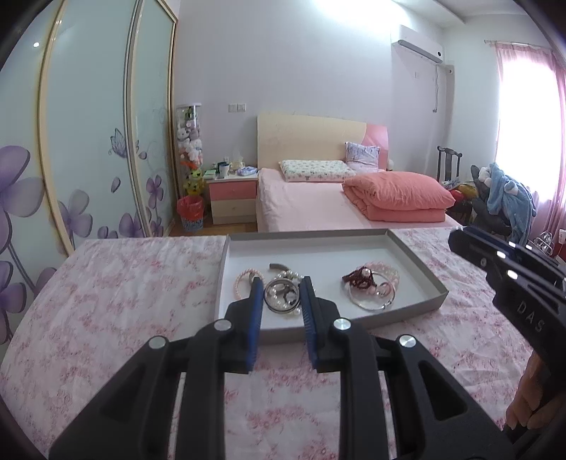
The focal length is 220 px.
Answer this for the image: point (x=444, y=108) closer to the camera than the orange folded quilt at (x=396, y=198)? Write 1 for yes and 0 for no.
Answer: 0
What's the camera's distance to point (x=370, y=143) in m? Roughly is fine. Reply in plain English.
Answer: From the viewpoint of this photo, point (x=370, y=143) is 2.1m away.
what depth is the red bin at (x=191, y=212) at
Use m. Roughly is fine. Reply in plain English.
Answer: From where the picture was taken, the red bin at (x=191, y=212) is about 1.8m away.
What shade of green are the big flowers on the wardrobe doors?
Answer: They're purple, not green.
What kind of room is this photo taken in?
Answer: It is taken in a bedroom.
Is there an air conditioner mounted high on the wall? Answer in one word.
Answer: Yes
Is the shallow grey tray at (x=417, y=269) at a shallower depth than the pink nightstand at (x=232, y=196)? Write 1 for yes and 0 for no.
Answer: 1
